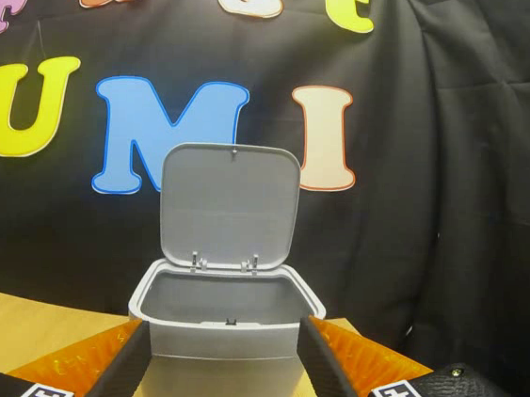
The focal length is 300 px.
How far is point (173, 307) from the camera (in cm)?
43.9
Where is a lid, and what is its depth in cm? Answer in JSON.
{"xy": [230, 183], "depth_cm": 41.4}
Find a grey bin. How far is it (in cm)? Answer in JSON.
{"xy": [221, 376], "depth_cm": 25.3}
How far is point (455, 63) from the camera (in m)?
0.60
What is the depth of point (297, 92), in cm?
67.5
